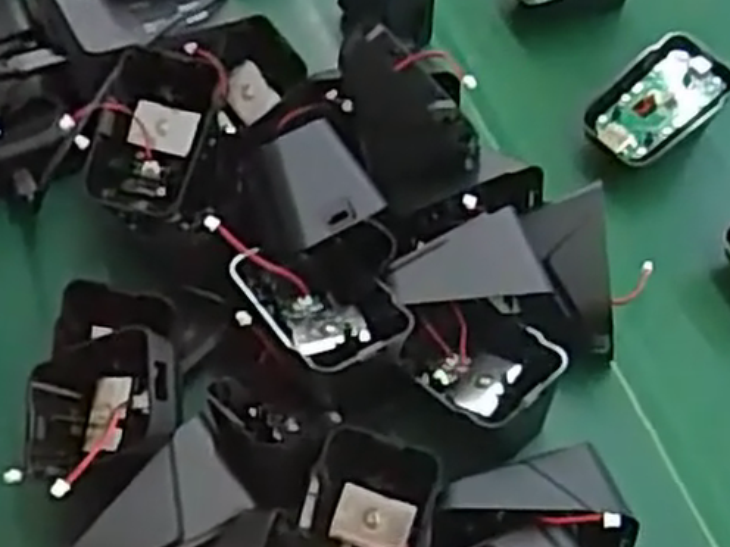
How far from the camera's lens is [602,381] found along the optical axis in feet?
1.361

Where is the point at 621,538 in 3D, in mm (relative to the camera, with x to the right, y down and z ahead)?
(91, 94, 356)

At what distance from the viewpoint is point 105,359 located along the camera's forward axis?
35.4 centimetres

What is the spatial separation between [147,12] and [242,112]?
0.061 meters

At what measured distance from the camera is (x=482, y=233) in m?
0.399

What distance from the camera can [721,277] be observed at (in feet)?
1.517

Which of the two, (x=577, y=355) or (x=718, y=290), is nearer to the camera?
(x=577, y=355)

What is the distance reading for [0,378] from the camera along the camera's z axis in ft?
1.356

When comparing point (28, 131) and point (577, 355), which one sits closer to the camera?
point (577, 355)

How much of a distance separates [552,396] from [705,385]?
0.255ft

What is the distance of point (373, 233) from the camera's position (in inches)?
16.45

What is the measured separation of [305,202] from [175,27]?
0.438 feet

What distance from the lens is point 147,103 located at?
43.9 cm

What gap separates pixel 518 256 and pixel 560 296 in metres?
0.024

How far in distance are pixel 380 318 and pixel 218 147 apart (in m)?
0.133

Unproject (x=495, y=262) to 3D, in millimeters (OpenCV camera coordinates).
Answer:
(50, -4, 391)

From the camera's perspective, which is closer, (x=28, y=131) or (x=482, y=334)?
(x=482, y=334)

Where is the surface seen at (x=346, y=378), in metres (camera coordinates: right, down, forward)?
(-0.007, 0.040, 0.391)

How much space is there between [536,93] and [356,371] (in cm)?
21.0

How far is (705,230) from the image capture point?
1.549 ft

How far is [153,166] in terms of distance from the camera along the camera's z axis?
438mm
